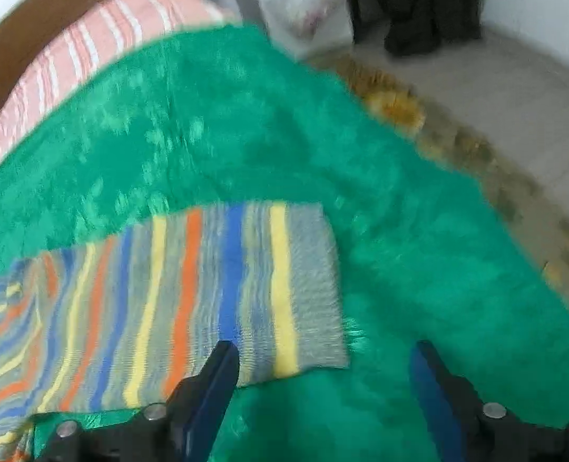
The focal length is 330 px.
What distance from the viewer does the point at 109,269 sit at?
7.87 inches

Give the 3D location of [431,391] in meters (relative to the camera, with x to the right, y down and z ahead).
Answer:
(0.043, 0.047, 0.081)

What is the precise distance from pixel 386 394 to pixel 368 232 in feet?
0.339

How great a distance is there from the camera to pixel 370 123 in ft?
0.966

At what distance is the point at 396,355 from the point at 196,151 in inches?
9.24

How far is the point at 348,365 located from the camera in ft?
0.427

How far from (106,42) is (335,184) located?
1.288 meters

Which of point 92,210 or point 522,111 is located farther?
point 522,111

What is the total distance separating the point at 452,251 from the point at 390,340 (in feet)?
0.265

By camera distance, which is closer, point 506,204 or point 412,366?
point 412,366

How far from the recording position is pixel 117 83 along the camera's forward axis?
1.819 ft

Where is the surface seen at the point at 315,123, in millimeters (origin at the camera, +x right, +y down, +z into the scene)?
(27, -101, 292)

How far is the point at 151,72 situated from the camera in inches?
19.98

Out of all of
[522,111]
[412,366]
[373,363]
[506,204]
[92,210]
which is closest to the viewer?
[412,366]

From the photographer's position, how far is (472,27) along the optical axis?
53.99 inches

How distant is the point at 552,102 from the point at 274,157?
1.442m

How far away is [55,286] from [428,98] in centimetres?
135.0

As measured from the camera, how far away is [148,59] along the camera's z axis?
0.598m

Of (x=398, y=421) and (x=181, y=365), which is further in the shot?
(x=181, y=365)

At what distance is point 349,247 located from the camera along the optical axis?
190 mm

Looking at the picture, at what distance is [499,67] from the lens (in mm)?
1201

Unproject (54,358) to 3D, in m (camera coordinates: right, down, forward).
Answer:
(-0.170, 0.085, 0.179)

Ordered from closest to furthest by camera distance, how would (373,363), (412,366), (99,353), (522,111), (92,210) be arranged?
(412,366) < (373,363) < (99,353) < (92,210) < (522,111)
